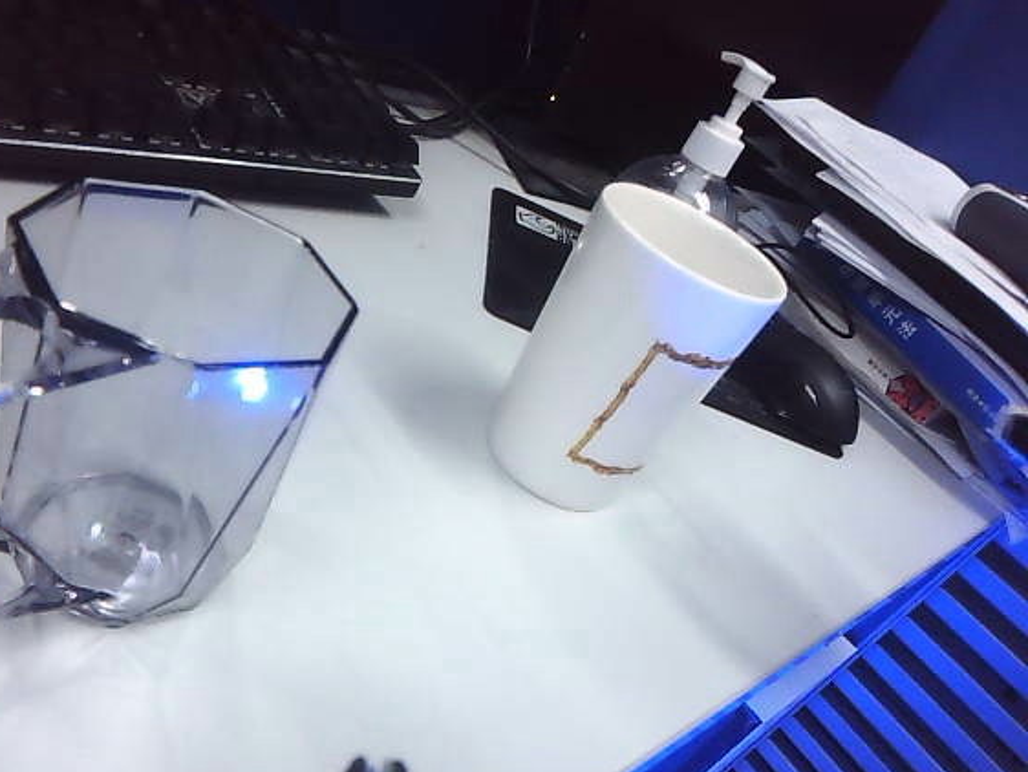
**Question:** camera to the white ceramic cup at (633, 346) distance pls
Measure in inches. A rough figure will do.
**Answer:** 12 in.

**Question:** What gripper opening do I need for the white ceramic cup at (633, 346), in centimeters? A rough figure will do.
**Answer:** Something like 7 cm.

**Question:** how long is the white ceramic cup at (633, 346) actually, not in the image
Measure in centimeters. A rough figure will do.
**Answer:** I'd guess 14 cm.

